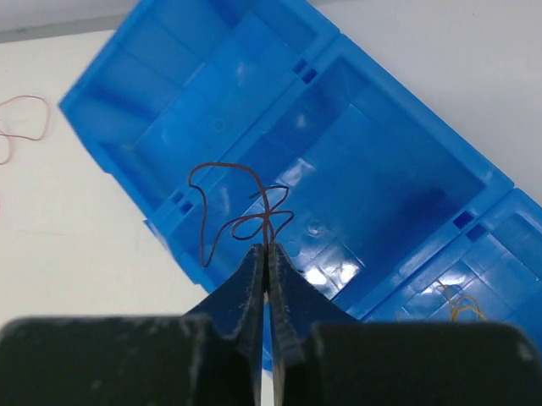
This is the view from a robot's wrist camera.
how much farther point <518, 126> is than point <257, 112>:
5.5 centimeters
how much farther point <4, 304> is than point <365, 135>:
12.0 centimeters
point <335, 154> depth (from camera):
36.0 centimeters
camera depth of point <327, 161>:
36.2 centimeters
